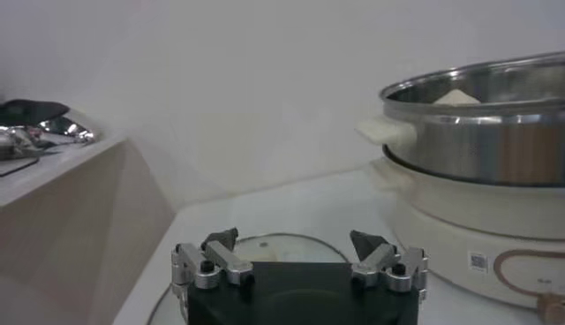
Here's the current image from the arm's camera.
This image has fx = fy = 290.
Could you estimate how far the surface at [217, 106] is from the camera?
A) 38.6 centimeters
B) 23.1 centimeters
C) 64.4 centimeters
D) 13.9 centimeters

C

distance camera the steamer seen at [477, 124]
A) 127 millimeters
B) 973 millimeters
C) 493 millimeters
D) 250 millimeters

D

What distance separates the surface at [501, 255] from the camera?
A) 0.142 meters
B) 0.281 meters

B

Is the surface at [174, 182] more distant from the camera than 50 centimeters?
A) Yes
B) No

A

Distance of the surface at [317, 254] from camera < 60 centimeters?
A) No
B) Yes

B

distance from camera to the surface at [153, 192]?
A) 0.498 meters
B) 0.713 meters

B

